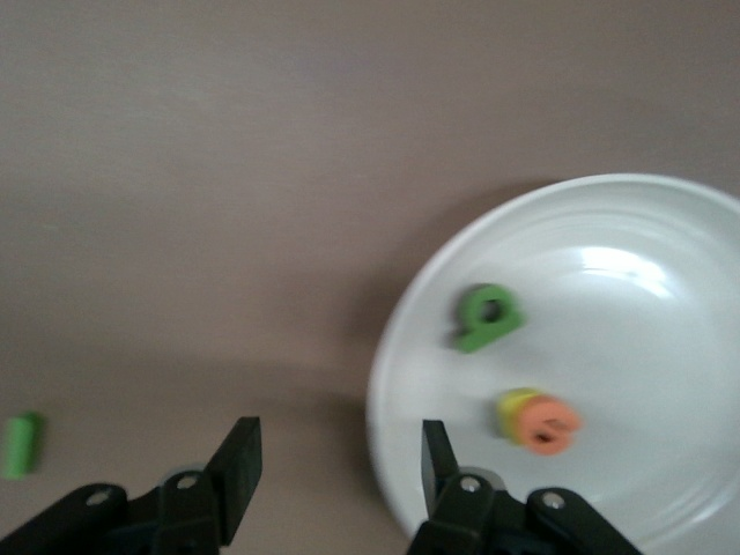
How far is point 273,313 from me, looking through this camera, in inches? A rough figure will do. 8 in.
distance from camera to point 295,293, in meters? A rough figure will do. 0.21 m.
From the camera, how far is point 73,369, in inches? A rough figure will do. 8 in.
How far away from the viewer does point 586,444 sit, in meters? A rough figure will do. 0.21 m.
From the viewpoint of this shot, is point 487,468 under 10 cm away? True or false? False.
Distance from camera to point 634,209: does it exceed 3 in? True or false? True.
